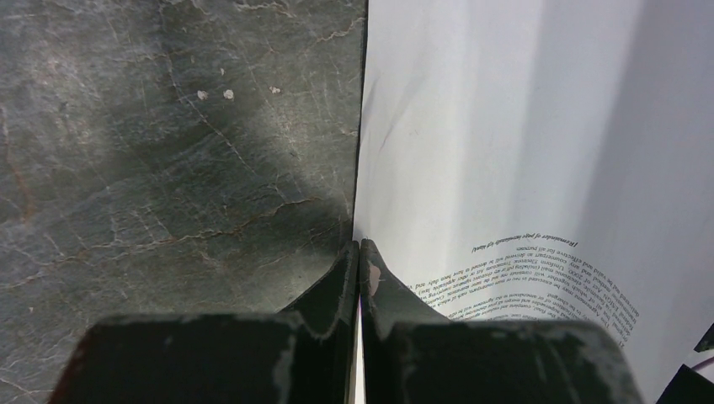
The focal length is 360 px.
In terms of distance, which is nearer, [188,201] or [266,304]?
[188,201]

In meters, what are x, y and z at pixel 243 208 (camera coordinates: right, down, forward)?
(-0.040, 0.002, 0.122)

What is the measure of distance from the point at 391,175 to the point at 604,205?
128mm

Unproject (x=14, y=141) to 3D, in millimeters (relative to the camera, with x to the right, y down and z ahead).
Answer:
(-85, -15, 88)

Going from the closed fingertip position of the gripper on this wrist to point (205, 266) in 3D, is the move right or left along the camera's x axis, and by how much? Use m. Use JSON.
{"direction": "left", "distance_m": 0.052}

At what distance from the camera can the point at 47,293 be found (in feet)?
0.344

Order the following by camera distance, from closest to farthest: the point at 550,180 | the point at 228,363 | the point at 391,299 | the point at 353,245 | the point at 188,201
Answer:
the point at 228,363, the point at 391,299, the point at 188,201, the point at 353,245, the point at 550,180

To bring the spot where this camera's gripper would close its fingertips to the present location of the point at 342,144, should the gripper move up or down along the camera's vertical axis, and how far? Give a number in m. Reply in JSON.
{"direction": "up", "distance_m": 0.039}

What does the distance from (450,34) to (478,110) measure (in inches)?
1.32

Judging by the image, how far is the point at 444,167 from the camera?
0.153m

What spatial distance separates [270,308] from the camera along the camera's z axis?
14.5 cm

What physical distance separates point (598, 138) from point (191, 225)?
181 millimetres

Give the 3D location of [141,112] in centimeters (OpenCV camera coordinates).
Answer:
(-5.9, -2.4, 9.7)

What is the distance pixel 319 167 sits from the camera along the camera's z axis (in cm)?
12.8

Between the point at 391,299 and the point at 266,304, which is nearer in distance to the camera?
the point at 391,299

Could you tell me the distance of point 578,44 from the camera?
15.1 cm

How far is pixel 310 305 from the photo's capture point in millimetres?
82

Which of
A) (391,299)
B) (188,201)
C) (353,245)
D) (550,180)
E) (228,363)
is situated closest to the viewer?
(228,363)

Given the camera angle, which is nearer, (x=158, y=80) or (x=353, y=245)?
(x=158, y=80)

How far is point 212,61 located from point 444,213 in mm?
110

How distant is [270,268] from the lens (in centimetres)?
13.7

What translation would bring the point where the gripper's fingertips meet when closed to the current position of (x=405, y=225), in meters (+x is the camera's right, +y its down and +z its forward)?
(0.020, -0.009, 0.008)

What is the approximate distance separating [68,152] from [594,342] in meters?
0.117

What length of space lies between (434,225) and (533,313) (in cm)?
10.9

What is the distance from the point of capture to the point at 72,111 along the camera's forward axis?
0.090 m

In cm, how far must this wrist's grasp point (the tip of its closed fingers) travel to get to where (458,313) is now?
8.5

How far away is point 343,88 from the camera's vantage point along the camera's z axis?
4.74 inches
